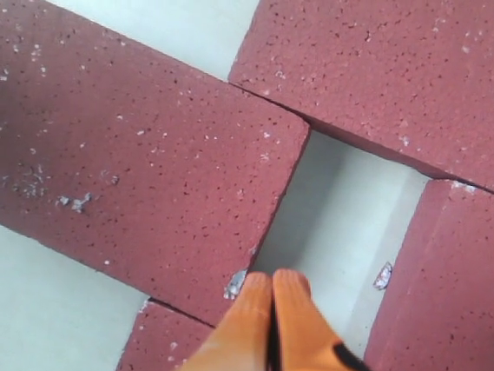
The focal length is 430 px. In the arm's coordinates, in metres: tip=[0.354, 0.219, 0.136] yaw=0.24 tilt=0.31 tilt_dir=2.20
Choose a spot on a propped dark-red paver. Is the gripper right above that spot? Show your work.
Propped dark-red paver: pixel (145, 168)
Where the gripper would land: (300, 223)
Error right in the picture ≈ -0.081 m
Error up in the picture ≈ 0.034 m
Picture right, in the arm's axes = (cos(yaw), sin(yaw)) = (cos(0.24), sin(0.24)) = (0.971, 0.238)
Picture up, in the arm's axes = (-sin(yaw), cos(yaw)) = (-0.238, 0.971)
Move = error right × picture right + error up × picture up = -0.081 × (0.971, 0.238) + 0.034 × (-0.238, 0.971) = (-0.087, 0.014) m
Goal = tip + move = (0.354, 0.219) + (-0.087, 0.014) = (0.267, 0.233) m
Distance to move = √((-0.087)² + 0.014²) = 0.088 m
Lined up (within 0.02 m)? 0.088 ≥ 0.02, so no
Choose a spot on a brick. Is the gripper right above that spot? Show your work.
Brick: pixel (438, 86)
Where the gripper would land: (300, 223)
Error right in the picture ≈ 0.070 m
Error up in the picture ≈ 0.080 m
Picture right, in the arm's axes = (cos(yaw), sin(yaw)) = (cos(0.24), sin(0.24)) = (0.971, 0.238)
Picture up, in the arm's axes = (-sin(yaw), cos(yaw)) = (-0.238, 0.971)
Move = error right × picture right + error up × picture up = 0.070 × (0.971, 0.238) + 0.080 × (-0.238, 0.971) = (0.049, 0.094) m
Goal = tip + move = (0.354, 0.219) + (0.049, 0.094) = (0.403, 0.313) m
Distance to move = √(0.049² + 0.094²) = 0.106 m
Lined up (within 0.02 m)? 0.106 ≥ 0.02, so no
